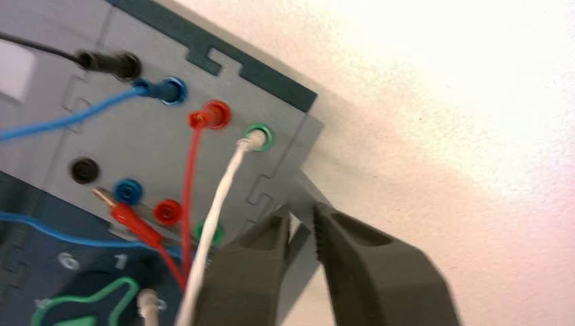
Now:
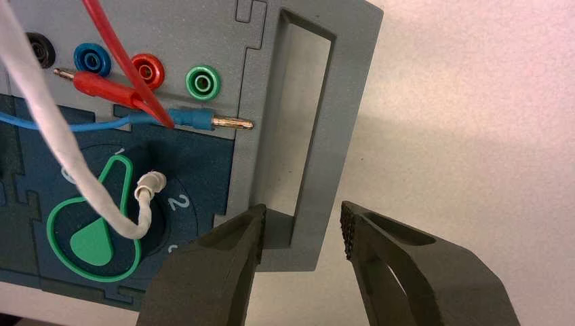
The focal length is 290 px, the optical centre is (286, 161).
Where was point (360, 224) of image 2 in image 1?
on the gripper
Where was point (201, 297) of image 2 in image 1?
on the gripper
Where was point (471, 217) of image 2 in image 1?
out of view
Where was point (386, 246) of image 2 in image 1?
on the gripper
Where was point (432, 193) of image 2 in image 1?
out of view
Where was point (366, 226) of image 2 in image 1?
on the gripper
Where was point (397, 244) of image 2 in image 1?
on the gripper
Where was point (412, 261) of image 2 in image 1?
on the gripper
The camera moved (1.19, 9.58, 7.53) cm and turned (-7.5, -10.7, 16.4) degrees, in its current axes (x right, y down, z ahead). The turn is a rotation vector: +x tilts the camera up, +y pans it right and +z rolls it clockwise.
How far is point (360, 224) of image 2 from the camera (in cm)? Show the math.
Match in image 1: it moves with the camera, so can't triangulate
Estimated depth ≈ 11.4 cm
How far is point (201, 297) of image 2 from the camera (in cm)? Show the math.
Match in image 1: it moves with the camera, so can't triangulate
Estimated depth ≈ 6.9 cm
